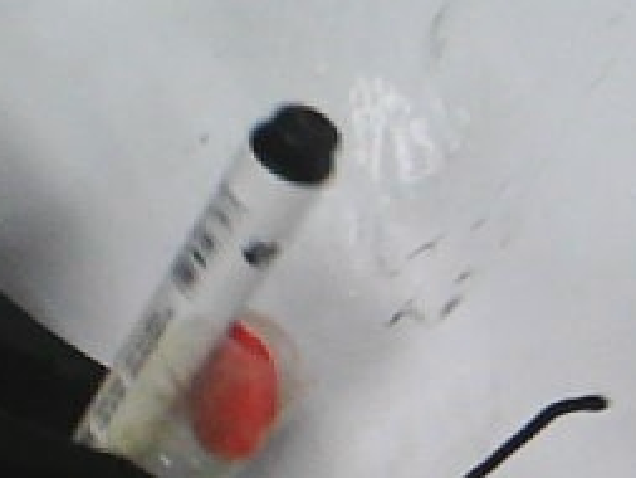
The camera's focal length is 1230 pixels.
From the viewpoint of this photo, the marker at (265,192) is 20.8 centimetres away.
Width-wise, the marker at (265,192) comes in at 1.5 centimetres.
